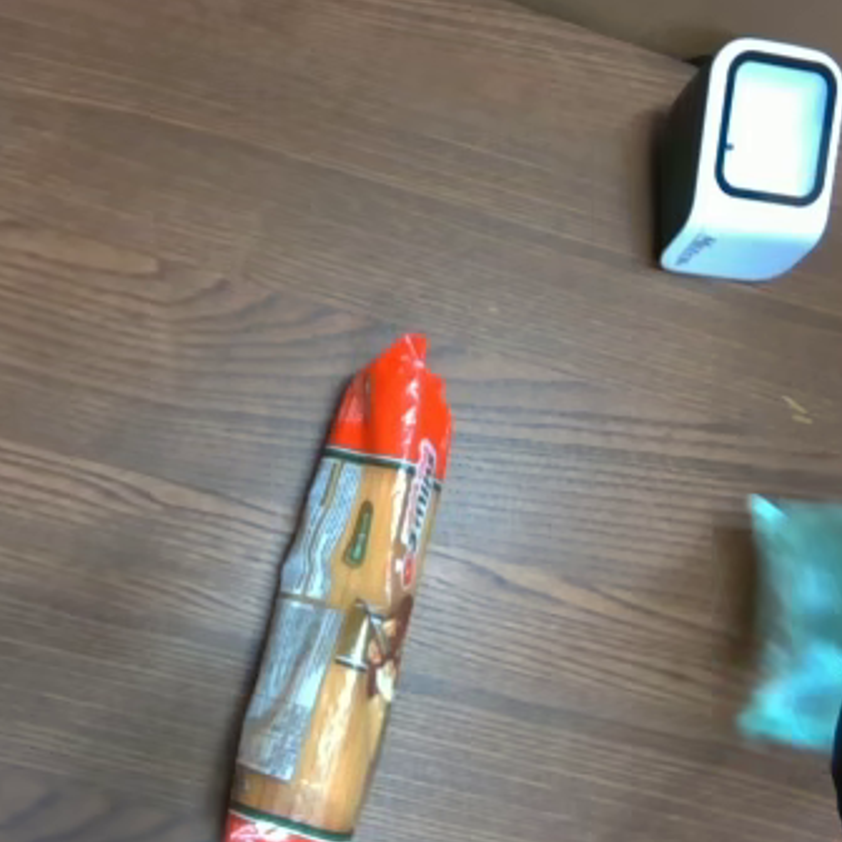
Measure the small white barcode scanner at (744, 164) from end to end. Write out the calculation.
Physical size ~ 13.8 cm
Edge pixels: (729, 276), (762, 41)
Size in pixels = sqrt((762 - 729)**2 + (276 - 41)**2) = 237 px
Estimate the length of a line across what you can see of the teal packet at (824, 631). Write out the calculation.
Physical size ~ 14.3 cm
Edge pixels: (813, 747), (837, 505)
Size in pixels = sqrt((837 - 813)**2 + (747 - 505)**2) = 243 px
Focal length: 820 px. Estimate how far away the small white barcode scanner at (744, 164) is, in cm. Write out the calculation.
Depth = focal length * physical size / size in pixels = 820 * 13.8 / 237 = 47.7 cm
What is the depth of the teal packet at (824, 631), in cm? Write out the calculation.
Depth = focal length * physical size / size in pixels = 820 * 14.3 / 243 = 48.3 cm
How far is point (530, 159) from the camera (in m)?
0.530
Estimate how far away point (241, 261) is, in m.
0.476
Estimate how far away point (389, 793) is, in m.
0.427
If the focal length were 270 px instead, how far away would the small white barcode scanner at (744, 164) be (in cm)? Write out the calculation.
Depth = focal length * physical size / size in pixels = 270 * 13.8 / 237 = 15.7 cm
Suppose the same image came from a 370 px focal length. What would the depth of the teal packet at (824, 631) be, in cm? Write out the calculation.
Depth = focal length * physical size / size in pixels = 370 * 14.3 / 243 = 21.8 cm
